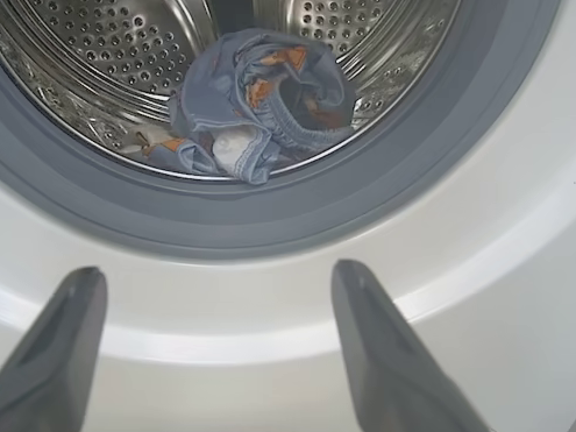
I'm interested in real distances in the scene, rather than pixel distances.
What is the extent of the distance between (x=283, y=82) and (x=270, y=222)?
14.4 centimetres

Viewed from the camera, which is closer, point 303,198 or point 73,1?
point 303,198

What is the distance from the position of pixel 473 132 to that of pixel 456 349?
0.512 feet

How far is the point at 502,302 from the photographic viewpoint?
1.198ft

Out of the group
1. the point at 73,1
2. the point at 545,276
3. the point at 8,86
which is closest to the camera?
the point at 8,86

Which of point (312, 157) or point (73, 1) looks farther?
point (73, 1)

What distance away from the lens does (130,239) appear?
1.064 feet

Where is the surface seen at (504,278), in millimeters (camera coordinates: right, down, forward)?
(129, 37, 353)

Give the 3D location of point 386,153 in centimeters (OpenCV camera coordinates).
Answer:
(5.6, -3.6, 32.6)

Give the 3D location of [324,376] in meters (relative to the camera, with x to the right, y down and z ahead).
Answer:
(0.024, 0.107, 0.388)

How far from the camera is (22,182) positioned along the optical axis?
289 mm

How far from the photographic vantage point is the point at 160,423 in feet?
1.300

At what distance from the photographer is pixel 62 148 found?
1.026 feet

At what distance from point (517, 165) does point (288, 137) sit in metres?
0.148

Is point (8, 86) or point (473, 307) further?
point (473, 307)

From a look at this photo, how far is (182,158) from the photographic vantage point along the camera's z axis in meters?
0.381

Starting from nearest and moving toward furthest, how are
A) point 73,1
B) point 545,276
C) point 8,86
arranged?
point 8,86
point 545,276
point 73,1

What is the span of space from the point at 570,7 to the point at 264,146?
0.196 m

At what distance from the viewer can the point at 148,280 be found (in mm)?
342

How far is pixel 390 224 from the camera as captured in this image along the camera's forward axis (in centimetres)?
34.2

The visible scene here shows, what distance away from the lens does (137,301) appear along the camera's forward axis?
350 mm

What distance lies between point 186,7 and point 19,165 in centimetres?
29.1

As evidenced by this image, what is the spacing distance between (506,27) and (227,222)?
7.05 inches
